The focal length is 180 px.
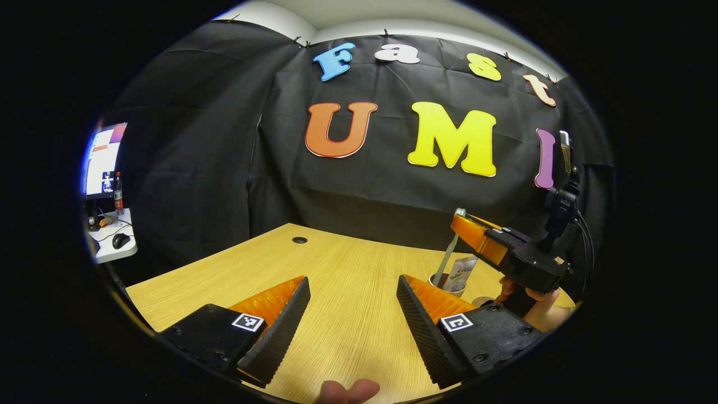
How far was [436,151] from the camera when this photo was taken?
1.841 ft

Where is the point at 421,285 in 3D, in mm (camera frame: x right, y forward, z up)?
(50, 120, -70)

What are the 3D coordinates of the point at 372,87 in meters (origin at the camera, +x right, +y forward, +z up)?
(0.068, 0.600, 0.573)

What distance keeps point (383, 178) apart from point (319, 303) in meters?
0.487

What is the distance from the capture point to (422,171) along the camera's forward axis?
0.581 meters

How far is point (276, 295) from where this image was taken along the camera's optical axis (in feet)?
0.335

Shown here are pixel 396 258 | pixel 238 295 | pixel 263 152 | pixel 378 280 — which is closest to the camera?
pixel 238 295

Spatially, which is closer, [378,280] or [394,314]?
[394,314]

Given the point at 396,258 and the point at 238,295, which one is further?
the point at 396,258

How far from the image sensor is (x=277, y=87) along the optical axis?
60.4 centimetres

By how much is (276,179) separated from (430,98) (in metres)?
0.734

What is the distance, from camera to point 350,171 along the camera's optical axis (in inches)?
25.18

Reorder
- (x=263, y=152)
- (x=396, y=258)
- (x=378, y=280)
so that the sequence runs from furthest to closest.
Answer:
(x=263, y=152), (x=396, y=258), (x=378, y=280)

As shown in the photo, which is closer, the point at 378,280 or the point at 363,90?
the point at 378,280

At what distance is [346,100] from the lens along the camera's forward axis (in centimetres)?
62.7

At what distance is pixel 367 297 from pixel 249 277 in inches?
9.92

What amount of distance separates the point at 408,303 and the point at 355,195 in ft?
1.798

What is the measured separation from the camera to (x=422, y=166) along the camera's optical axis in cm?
58.0

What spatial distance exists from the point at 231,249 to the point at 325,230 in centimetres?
37.2

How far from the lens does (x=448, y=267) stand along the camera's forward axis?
1.577 ft

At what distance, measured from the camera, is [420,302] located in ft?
0.323

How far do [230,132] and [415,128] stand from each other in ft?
2.350

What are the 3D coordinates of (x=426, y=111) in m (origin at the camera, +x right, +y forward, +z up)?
(0.257, 0.543, 0.401)
